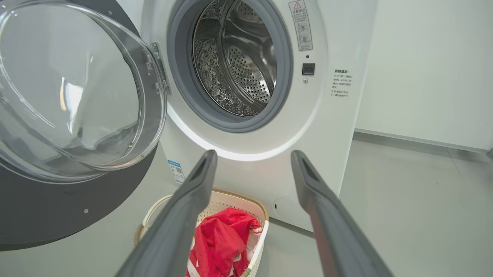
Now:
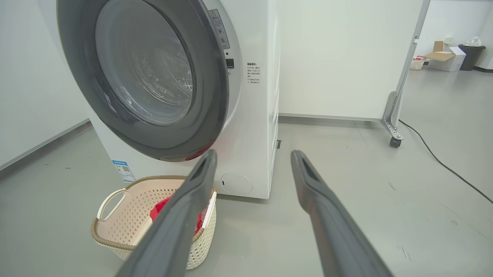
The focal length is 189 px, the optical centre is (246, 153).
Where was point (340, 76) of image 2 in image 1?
[437, 90]
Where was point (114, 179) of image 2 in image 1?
[167, 179]
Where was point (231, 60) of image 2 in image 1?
[311, 64]
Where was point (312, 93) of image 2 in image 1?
[394, 107]
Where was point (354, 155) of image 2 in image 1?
[446, 195]
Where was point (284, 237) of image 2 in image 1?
out of view
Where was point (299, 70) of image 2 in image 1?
[381, 79]
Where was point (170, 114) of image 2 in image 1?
[229, 122]
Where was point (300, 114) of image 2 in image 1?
[374, 130]
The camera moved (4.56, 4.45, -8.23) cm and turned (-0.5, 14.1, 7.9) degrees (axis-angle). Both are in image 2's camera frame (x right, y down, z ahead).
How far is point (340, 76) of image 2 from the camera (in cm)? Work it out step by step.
Match in image 1: (437, 90)
Lens distortion: too large to triangulate
Depth ≈ 95.1 cm
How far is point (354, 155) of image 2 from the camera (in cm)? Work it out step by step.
Match in image 1: (446, 195)
Lens distortion: too large to triangulate
Depth ≈ 87.6 cm
